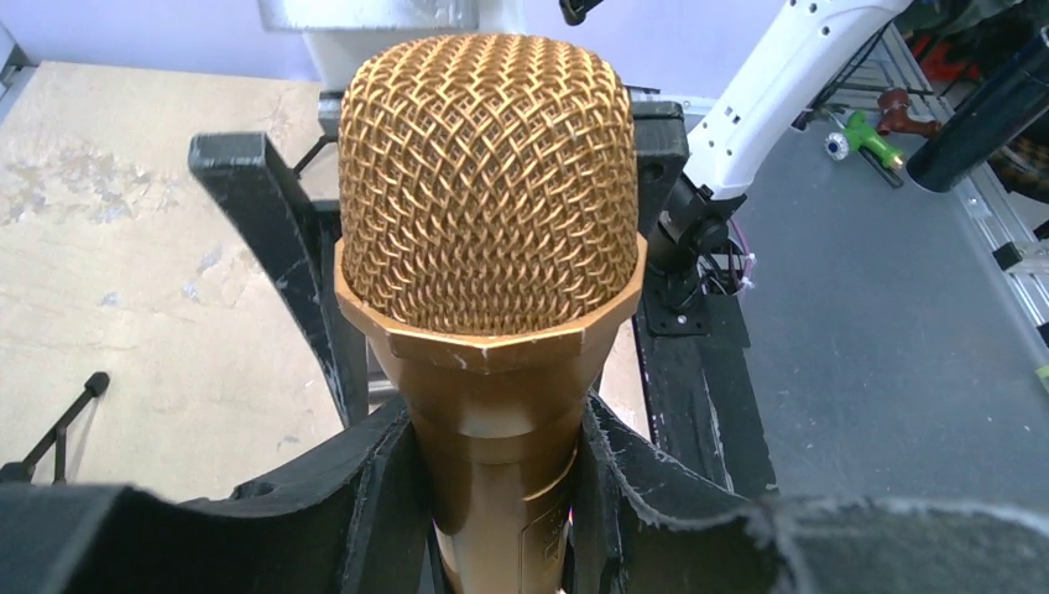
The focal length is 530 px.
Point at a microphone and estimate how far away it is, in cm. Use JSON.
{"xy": [490, 250], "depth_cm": 6.8}
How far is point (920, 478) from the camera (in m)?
0.524
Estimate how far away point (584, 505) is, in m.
0.097
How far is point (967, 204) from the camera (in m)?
0.739
